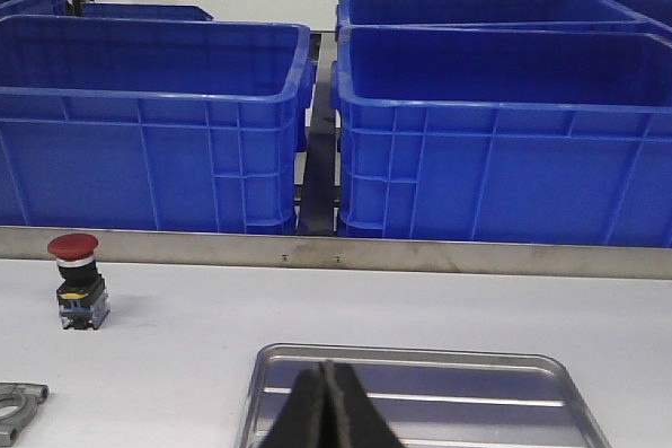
Forward distance along the gripper's pointing direction, fingertips to the grey metal clamp block? -> 8.6 inches.
gap between jaw tips and the silver-grey tray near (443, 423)? -> 11.4 inches.
Which direction along the image's vertical axis must the gripper shift to point at the grey metal clamp block? -> Down.
if the hand moves 20 inches straight ahead, does it still fall short of the red-capped push button
Return a boolean. -> False
For alignment with the grey metal clamp block, is a left correction of the hand required? Return a boolean. -> True
